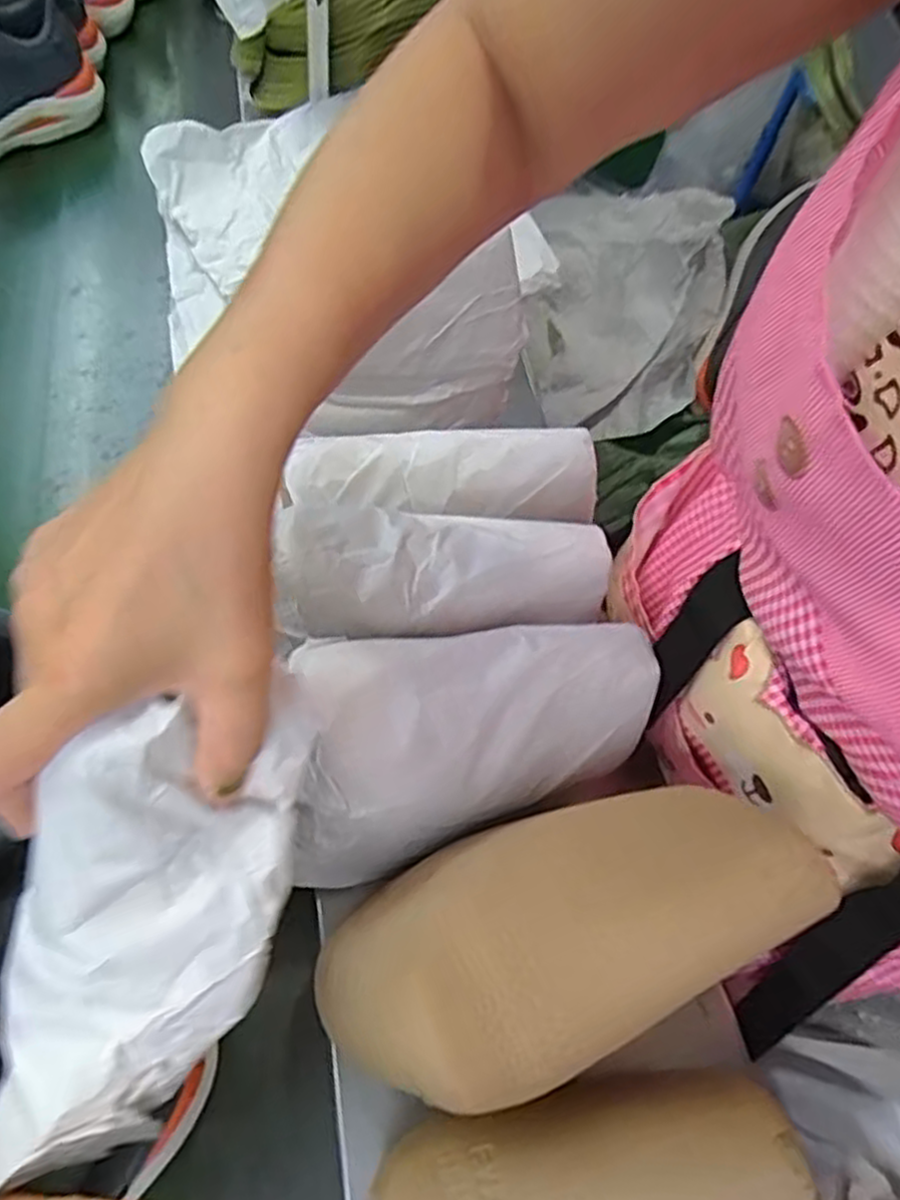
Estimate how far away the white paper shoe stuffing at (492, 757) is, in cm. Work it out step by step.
Opposite edges: (300, 706), (658, 680)
Actual span ~ 20.2 cm
Span in pixels = sqrt((658 - 300)**2 + (706 - 680)**2) = 359 px
Focal length ~ 760 px
Distance from the camera = focal length * actual span / span in pixels = 760 * 20.2 / 359 = 42.8 cm
